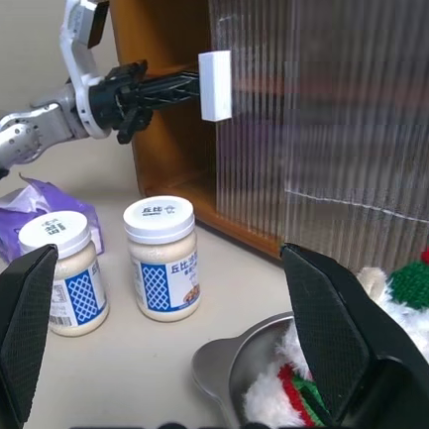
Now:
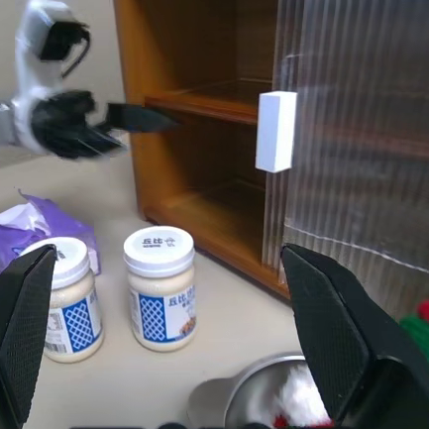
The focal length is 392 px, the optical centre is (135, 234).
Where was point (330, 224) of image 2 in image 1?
[329, 184]
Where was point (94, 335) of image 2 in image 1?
[98, 307]
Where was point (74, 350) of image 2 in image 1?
[79, 322]
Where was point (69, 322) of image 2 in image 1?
[73, 294]
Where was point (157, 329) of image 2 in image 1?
[160, 298]
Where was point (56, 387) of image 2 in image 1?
[63, 359]
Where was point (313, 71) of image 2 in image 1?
[304, 28]
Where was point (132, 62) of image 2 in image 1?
[125, 40]
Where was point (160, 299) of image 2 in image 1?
[163, 267]
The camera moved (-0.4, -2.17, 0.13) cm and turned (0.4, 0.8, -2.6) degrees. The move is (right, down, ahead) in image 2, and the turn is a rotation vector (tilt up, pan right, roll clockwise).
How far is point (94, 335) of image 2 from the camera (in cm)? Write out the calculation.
In image 1: (98, 307)
Lens distortion: small
With the camera's turn undone = (98, 307) rotated by (-0.4, -0.8, 2.6) degrees = (89, 308)
Shift in y = 308 - 335 = -27 px
Pixels from centre = 308 - 234 = 74 px
Depth = (focal length × move down - pixels from centre × move ahead) / shift = (392 × (-2.17) - 74 × 0.13) / (-27) = (-850.64 - 9.62) / (-27) = -860.26 / (-27) = 31.9 cm
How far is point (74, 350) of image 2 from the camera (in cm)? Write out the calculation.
In image 1: (79, 322)
Lens distortion: small
With the camera's turn undone = (79, 322) rotated by (-0.4, -0.8, 2.6) degrees = (69, 322)
Shift in y = 322 - 350 = -28 px
Pixels from centre = 322 - 234 = 88 px
Depth = (focal length × move down - pixels from centre × move ahead) / shift = (392 × (-2.17) - 88 × 0.13) / (-28) = (-850.64 - 11.44) / (-28) = -862.08 / (-28) = 30.8 cm
